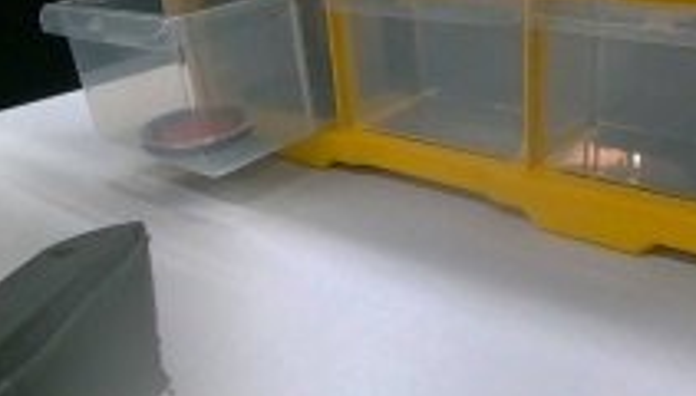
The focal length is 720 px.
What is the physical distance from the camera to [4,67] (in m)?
0.861

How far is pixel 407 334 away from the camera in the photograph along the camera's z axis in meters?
0.266

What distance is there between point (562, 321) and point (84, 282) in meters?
0.212

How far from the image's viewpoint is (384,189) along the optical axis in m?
0.386

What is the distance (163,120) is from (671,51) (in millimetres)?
239

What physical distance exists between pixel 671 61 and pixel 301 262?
17.7cm

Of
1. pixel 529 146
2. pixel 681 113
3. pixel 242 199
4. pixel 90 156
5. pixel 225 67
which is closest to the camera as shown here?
pixel 681 113

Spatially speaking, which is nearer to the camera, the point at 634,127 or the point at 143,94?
the point at 634,127

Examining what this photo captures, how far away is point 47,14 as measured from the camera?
0.392 meters

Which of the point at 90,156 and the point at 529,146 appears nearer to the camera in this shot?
the point at 529,146

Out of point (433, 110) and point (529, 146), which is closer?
point (529, 146)

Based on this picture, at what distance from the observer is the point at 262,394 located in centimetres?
24.6

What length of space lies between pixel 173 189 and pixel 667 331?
0.278 meters

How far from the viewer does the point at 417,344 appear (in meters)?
0.259

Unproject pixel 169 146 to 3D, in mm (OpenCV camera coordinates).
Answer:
(-88, -26, 370)

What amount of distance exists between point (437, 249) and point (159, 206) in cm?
16.1

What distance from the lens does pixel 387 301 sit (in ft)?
0.942

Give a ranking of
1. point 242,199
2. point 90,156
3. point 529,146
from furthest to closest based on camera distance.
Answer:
point 90,156
point 242,199
point 529,146

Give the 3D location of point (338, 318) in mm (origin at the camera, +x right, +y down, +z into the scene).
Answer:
(-3, 47, 280)

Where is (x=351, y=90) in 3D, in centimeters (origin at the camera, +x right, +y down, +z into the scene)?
(0.3, -5.9, 39.6)

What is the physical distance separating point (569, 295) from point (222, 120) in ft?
0.610

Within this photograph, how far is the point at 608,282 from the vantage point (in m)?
0.280

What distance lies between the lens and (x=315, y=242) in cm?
34.1
